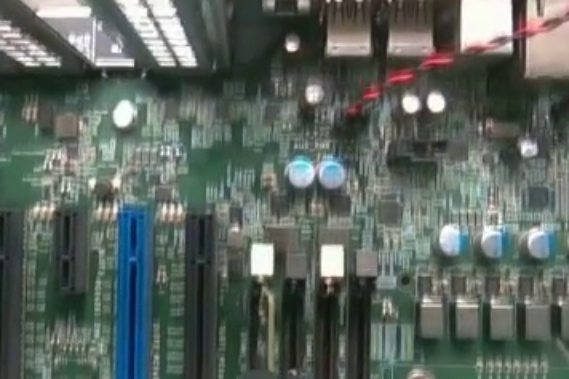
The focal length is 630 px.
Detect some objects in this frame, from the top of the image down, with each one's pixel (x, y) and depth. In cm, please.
- black expansion slot: [72, 255]; 19.2 cm
- black memory slot: [293, 301]; 19.2 cm

